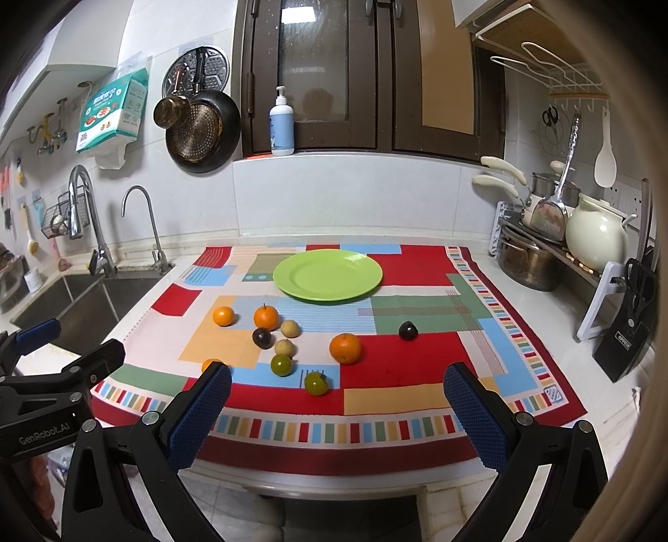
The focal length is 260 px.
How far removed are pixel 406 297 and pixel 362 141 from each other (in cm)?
42.5

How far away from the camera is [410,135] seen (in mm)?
579

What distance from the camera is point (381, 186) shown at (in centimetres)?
59.4

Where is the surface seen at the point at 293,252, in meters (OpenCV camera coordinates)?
(-0.112, -0.084, 0.631)

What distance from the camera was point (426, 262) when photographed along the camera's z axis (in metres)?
0.595

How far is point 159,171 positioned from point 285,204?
398 mm

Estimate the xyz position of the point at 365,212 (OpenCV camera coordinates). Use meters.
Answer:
(0.069, -0.189, 0.628)

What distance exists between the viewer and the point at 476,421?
0.073 m

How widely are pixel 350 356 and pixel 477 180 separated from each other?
0.545 meters

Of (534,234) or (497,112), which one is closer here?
(534,234)

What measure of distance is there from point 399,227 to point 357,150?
23.4cm

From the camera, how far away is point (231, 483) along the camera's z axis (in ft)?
0.587

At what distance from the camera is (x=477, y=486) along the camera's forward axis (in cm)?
16.6

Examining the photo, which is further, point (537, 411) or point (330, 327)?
point (330, 327)

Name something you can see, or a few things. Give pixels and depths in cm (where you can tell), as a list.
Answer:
- patterned cloth (417,358): 33.4 cm
- knife block (630,329)
- cream jug (595,235)
- empty green plate (328,274): 53.2 cm

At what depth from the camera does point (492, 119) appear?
52.7 centimetres

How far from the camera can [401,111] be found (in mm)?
544

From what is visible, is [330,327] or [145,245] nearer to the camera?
[330,327]
